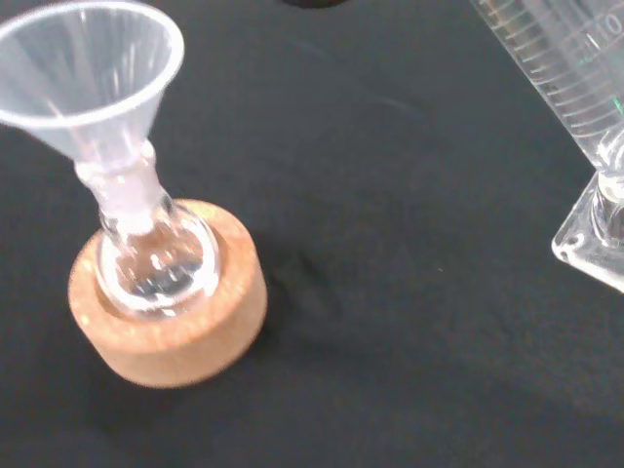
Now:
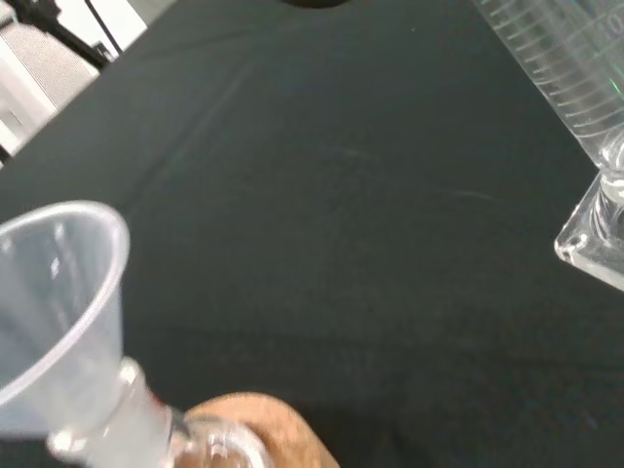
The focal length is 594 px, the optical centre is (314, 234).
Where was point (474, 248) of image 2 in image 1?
[392, 143]
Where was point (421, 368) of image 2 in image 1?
[334, 218]
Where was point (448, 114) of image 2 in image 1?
[394, 33]
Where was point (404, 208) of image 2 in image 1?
[343, 100]
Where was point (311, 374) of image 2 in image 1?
[246, 208]
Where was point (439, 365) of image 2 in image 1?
[348, 218]
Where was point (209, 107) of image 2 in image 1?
out of view
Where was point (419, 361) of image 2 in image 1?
[334, 213]
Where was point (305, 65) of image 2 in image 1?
out of view
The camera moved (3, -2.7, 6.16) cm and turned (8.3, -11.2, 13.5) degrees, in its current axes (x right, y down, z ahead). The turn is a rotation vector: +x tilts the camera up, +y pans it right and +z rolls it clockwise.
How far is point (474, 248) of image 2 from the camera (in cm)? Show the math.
In image 1: (392, 143)
Lens distortion: small
Without the rotation = (392, 143) rotated by (-8.3, 11.2, -13.5) degrees = (498, 197)
Disparity in y = 197 - 248 = -51 px
Pixels from centre = 197 - 234 = -37 px
Depth = (focal length × move down - pixels from centre × move ahead) / disparity = (594 × (-2.7) - (-37) × 6.16) / (-51) = (-1603.8 - (-227.92)) / (-51) = -1375.88 / (-51) = 27.0 cm
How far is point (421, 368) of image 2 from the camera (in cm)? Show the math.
In image 1: (334, 218)
Lens distortion: small
Without the rotation = (334, 218) rotated by (-8.3, 11.2, -13.5) degrees = (458, 286)
Disparity in y = 286 - 368 = -82 px
Pixels from centre = 286 - 234 = 52 px
Depth = (focal length × move down - pixels from centre × move ahead) / disparity = (594 × (-2.7) - 52 × 6.16) / (-82) = (-1603.8 - 320.32) / (-82) = -1924.12 / (-82) = 23.5 cm
